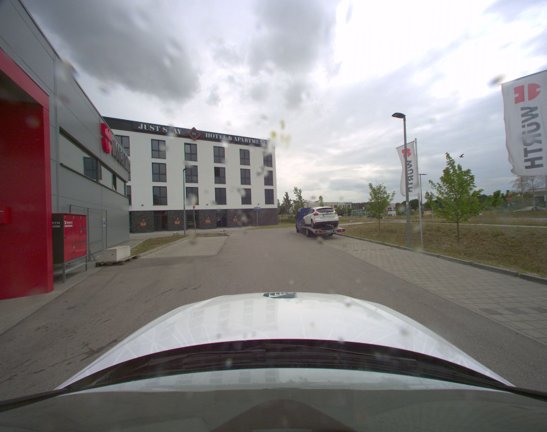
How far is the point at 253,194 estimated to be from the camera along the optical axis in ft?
111

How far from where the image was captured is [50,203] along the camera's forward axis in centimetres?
448

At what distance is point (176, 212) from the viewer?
2857 centimetres

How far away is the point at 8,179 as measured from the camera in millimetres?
4195

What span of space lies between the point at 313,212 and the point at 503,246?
10058 millimetres

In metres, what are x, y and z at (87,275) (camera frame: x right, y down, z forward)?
(-5.34, 1.70, 5.75)

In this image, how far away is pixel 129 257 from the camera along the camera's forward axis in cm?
779

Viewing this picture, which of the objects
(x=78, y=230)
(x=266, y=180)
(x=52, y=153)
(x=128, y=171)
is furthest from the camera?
(x=266, y=180)

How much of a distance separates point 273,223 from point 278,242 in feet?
75.2

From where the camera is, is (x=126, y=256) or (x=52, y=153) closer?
(x=52, y=153)

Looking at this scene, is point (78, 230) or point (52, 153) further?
point (78, 230)

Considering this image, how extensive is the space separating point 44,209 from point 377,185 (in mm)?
19273

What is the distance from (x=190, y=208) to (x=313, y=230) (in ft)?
72.3

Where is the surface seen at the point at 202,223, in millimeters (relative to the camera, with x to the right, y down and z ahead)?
(-11033, 1226, 30094)

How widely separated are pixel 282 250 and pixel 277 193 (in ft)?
89.2

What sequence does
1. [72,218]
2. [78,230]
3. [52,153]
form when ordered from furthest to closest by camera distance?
[78,230] > [72,218] > [52,153]

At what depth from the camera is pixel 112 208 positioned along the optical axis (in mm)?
11319

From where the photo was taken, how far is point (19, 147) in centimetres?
426

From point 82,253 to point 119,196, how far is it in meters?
7.47

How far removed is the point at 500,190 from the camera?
149ft

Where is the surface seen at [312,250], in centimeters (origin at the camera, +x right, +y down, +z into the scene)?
(155, 156, 911)

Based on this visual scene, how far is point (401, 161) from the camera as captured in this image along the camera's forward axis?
15.8 metres

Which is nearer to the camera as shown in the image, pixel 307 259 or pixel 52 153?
pixel 52 153
